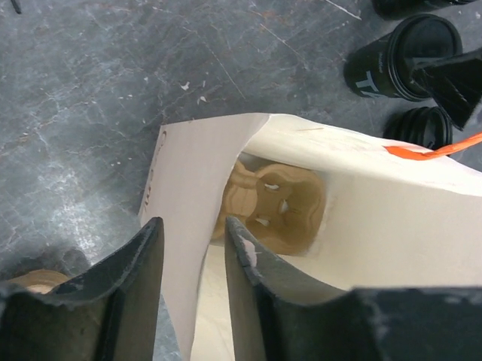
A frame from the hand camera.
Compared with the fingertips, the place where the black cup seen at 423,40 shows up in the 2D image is higher.
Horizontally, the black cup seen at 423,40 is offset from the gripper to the right.
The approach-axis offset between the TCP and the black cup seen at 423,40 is 24 cm.
